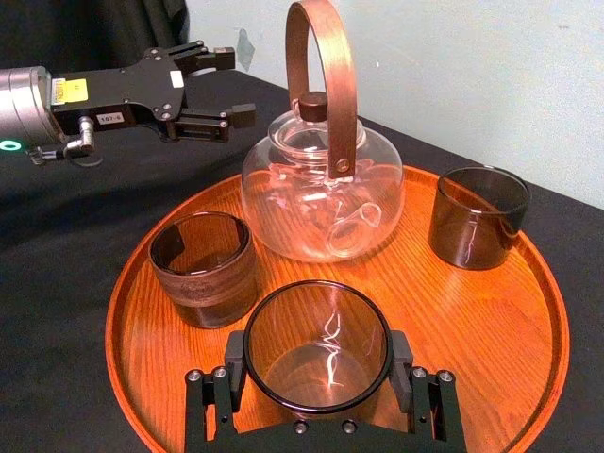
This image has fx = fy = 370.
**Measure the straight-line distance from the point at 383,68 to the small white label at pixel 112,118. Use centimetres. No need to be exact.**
35 cm.

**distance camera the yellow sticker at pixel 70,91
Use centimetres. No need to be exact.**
28 cm.

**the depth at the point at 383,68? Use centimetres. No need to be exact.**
49 cm.

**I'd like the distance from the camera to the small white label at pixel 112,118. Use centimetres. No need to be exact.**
29 cm.

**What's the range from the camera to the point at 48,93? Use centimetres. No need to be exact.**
27 cm.

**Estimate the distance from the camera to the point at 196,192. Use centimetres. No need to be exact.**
43 cm.

